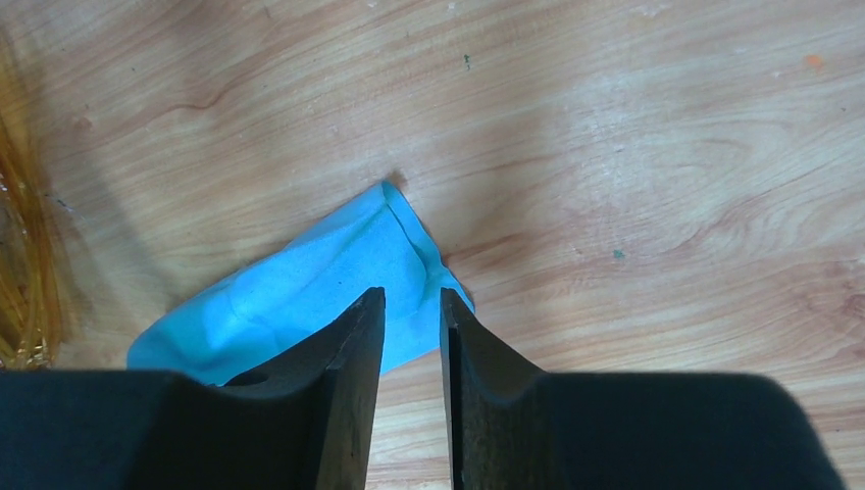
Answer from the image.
Give the along-axis distance from the fingertip plane to the light-blue cloth at (367, 249). [cm] Reply in plain English.
Only counting the approach direction, the light-blue cloth at (367, 249) is forward of the fingertip plane by 2.3 cm.
In which lateral direction, left or right, does the light-blue cloth at (367, 249) sit relative to the gripper? Reply in plain English.
With respect to the fingers, the light-blue cloth at (367, 249) is located on the left.
